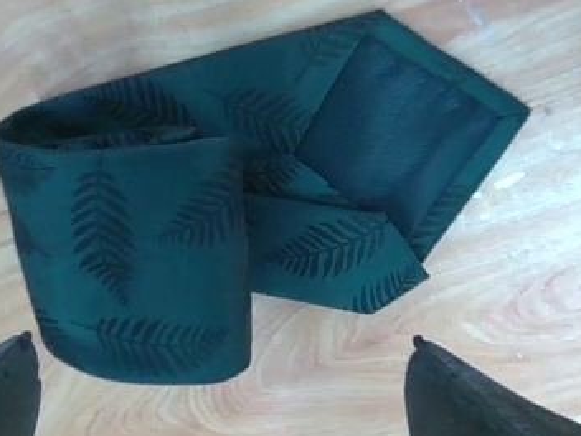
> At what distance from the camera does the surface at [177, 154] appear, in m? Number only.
0.177
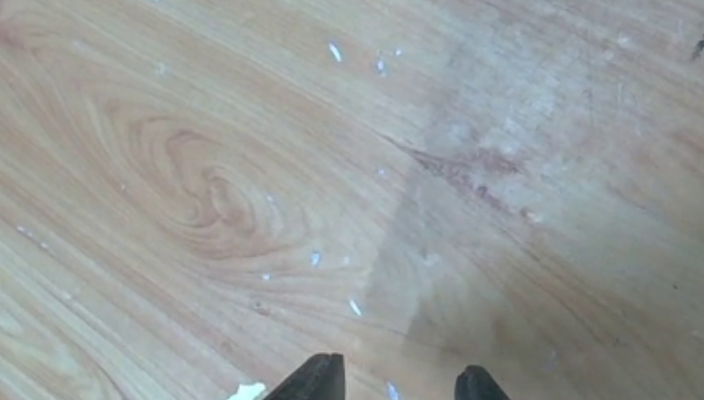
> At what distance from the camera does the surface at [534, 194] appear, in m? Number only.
0.138
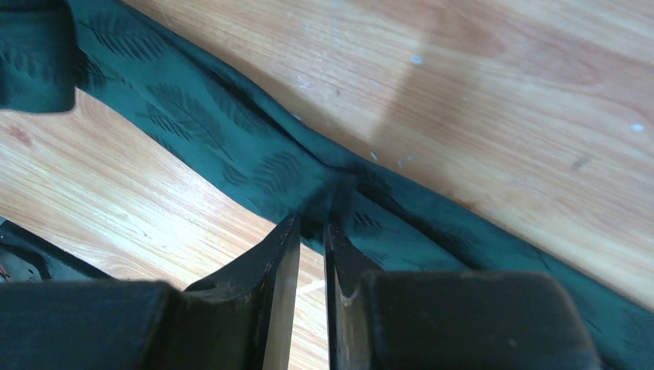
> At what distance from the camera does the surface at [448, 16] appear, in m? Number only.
0.101
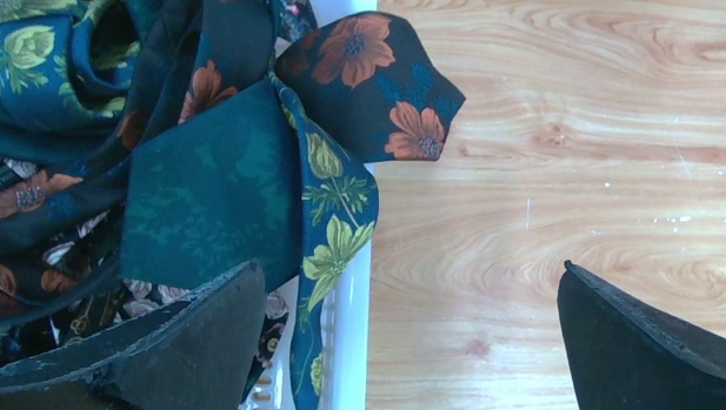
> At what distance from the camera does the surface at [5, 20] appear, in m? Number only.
0.251
